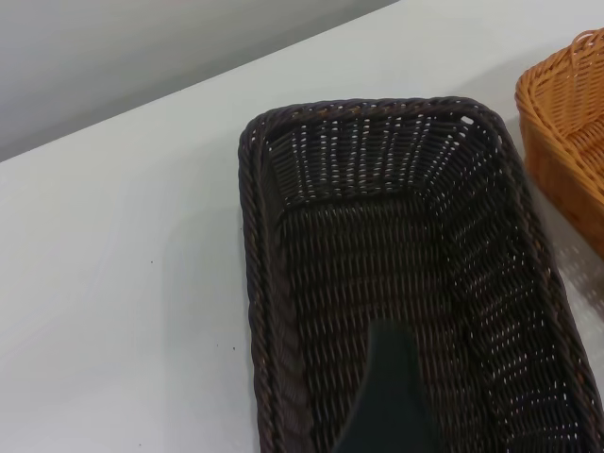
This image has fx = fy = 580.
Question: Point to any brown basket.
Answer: 567,123

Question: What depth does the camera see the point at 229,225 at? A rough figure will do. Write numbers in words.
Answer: Fifty-two centimetres

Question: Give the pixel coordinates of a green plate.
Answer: Green plate not visible

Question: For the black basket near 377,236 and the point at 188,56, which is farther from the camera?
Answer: The point at 188,56

